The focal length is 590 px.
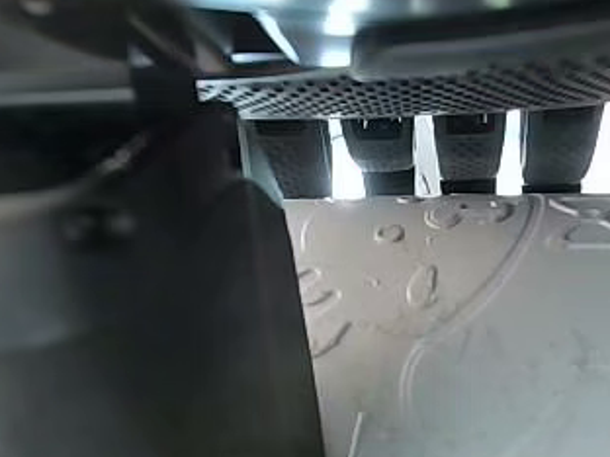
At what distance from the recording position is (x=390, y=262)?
87mm

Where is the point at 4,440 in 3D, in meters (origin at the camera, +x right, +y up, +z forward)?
(-0.021, -0.015, 0.046)

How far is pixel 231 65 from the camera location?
0.214ft

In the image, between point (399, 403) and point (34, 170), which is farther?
point (399, 403)

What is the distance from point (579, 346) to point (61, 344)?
2.24 inches

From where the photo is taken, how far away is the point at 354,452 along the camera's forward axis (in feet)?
0.240

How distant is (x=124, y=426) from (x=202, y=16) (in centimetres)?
3.3

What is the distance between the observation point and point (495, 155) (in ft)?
0.364

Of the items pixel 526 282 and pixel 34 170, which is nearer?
pixel 34 170

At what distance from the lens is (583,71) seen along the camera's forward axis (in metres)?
0.068

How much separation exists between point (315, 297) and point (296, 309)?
0.020 meters

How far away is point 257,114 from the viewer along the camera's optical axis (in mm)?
92

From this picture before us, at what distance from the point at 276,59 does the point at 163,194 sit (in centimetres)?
2.3

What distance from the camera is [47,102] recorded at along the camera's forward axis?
0.168 ft

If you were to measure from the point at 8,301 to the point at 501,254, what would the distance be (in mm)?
60

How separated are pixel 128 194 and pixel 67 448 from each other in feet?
0.062

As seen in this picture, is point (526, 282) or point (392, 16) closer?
point (392, 16)

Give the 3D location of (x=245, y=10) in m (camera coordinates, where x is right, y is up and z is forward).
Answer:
(-0.005, 0.018, 0.053)

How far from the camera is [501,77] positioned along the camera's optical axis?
7.4cm

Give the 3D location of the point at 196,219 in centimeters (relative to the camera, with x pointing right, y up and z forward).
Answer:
(-0.9, 0.1, 5.2)

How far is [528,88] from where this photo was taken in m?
0.077
